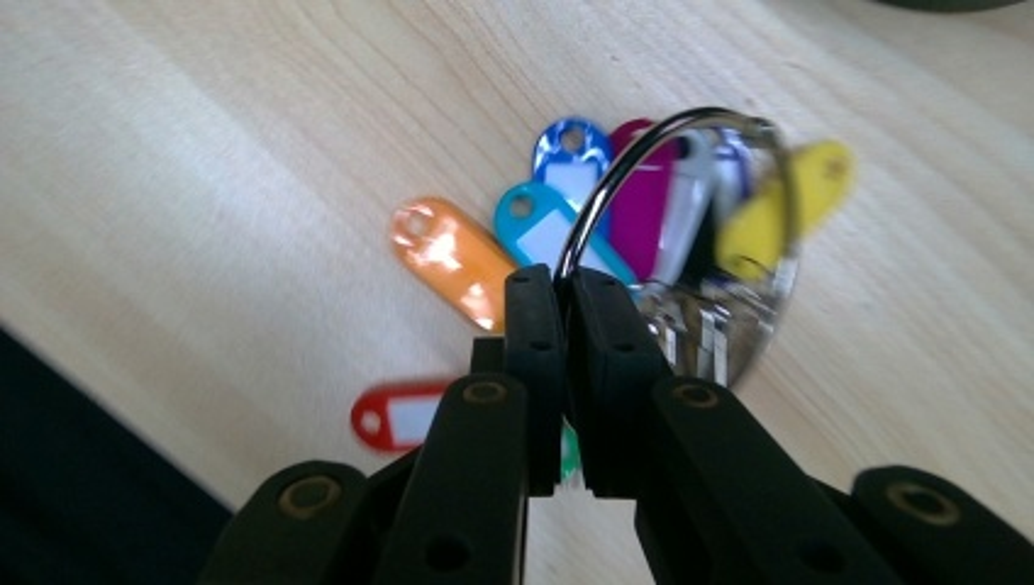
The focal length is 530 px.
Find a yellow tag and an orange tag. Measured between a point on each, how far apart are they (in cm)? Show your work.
Yellow tag: pixel (752, 235), depth ≈ 15.5 cm
Orange tag: pixel (449, 252), depth ≈ 14.9 cm
Difference across the image ≈ 8.8 cm
Depth difference = 15.5 - 14.9 = 0.6 cm
Straight-line distance = sqrt(difference across the image^2 + depth difference^2) = sqrt(8.8^2 + 0.6^2) = 8.8 cm
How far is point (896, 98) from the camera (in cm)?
15.5
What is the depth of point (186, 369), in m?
0.16
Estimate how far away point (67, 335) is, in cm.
16.2
